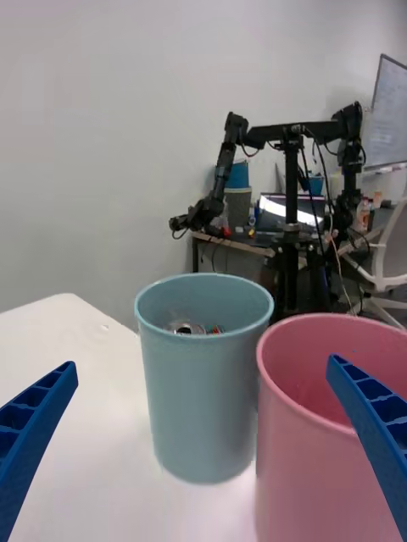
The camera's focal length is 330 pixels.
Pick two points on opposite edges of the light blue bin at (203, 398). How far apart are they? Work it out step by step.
Real span ≈ 26.8 cm
Edge pixels: (180, 478), (208, 273)
Span in the image = sqrt((208 - 180)^2 + (478 - 273)^2) = 207 px
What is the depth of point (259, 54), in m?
2.077
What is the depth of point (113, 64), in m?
1.421
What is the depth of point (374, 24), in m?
3.124
